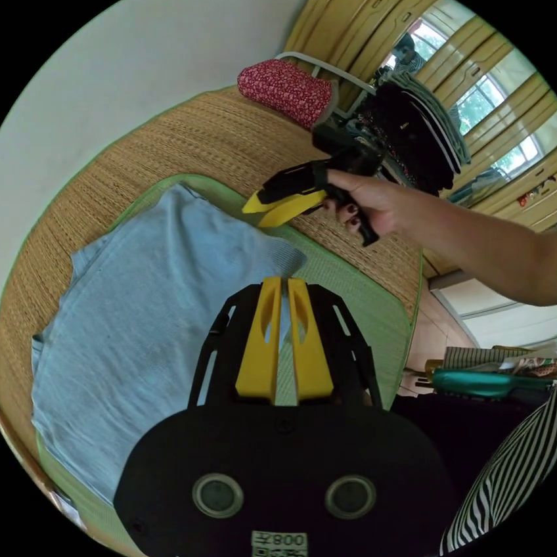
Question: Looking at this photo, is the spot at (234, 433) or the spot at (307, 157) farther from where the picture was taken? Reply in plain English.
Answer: The spot at (307, 157) is farther.

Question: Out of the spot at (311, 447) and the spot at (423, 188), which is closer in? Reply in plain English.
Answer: The spot at (311, 447) is in front.

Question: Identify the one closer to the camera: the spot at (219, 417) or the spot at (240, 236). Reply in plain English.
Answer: The spot at (219, 417) sits closer.

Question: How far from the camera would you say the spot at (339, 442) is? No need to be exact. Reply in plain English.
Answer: Close to 4 cm.

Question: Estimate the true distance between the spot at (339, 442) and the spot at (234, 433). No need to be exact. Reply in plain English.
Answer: ~3 cm

